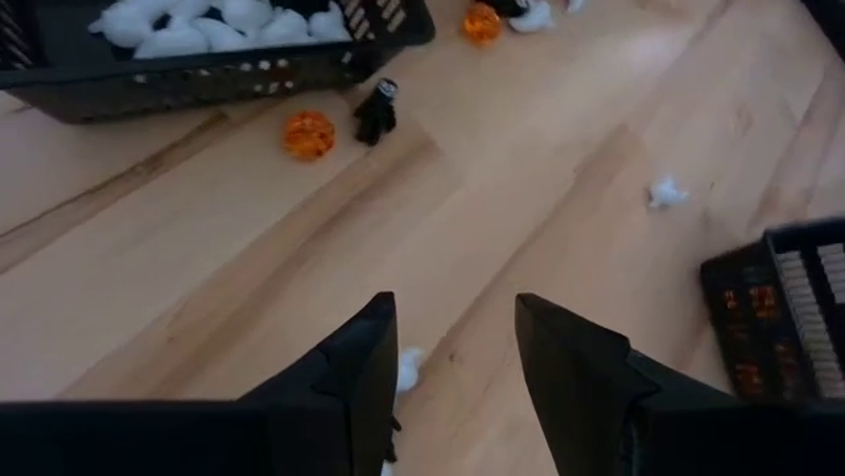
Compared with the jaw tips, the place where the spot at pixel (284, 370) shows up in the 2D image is lower.
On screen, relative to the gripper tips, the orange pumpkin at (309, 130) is higher.
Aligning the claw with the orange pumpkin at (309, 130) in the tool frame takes 6.4 centimetres to the left and 3.6 centimetres up.
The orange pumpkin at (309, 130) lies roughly 12.9 centimetres from the fingertips.
